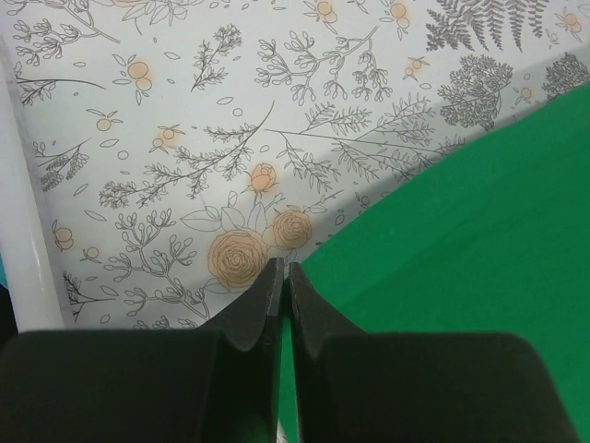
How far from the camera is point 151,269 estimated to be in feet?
0.749

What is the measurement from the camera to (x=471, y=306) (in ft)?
0.857

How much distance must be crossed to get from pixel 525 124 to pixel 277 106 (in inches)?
7.06

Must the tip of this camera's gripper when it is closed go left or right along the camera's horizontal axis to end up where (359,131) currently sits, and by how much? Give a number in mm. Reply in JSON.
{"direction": "right", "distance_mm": 53}

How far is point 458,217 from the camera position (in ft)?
0.823

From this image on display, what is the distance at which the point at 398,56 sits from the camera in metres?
0.269

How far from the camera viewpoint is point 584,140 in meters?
0.267

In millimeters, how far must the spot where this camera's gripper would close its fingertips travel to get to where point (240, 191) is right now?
105

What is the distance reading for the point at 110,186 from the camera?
0.227 meters

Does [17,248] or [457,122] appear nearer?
[17,248]

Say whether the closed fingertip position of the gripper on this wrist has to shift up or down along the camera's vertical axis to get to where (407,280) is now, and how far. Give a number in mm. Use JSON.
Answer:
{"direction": "down", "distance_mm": 21}

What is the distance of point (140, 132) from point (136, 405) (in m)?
0.232

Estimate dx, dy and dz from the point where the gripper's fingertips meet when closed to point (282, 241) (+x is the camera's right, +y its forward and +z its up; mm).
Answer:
(-2, 95, 7)

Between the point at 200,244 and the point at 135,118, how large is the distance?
3.59 inches

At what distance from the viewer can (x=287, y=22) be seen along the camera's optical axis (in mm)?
255

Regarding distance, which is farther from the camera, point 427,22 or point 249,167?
point 427,22

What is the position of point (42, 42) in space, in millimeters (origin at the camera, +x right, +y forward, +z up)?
(-155, 226, 115)

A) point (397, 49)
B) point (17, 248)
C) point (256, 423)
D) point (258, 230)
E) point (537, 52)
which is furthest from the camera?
point (537, 52)

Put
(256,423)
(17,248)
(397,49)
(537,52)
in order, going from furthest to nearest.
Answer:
1. (537,52)
2. (397,49)
3. (17,248)
4. (256,423)

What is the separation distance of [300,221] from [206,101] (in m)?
0.102

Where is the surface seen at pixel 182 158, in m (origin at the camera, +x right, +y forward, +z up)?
(-0.069, 0.236, 0.043)

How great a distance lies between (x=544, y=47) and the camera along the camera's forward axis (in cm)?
29.2

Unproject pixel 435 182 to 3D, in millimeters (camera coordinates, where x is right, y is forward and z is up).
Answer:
(95, 232, 27)

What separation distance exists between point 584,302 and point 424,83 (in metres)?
0.209

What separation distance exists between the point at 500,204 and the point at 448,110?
80 mm

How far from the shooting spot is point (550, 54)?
11.52 inches

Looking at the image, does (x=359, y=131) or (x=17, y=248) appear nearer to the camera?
(x=17, y=248)
